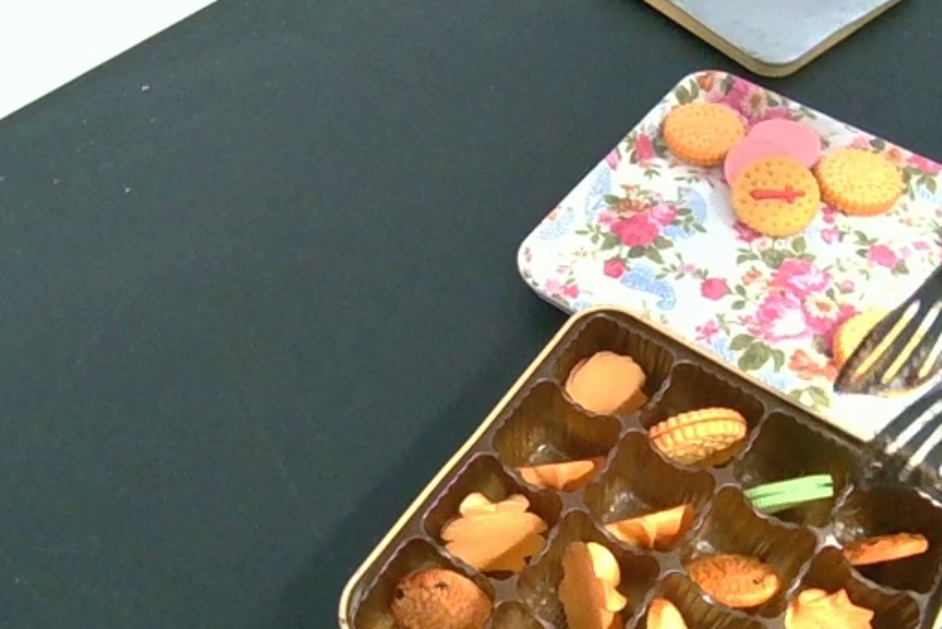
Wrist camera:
### Does the round golden cookie seen at (859, 178) stretch wider than 6cm? Format: JSON
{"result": false}

### For a two-finger grasp, how wide is the round orange cookie seen at (773, 187) in centimetres? Format: JSON
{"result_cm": 4.8}

### Now determine: the round golden cookie seen at (859, 178) or the square gold tin seen at (541, 430), which is farther from the camera? Format: JSON
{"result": "round golden cookie"}

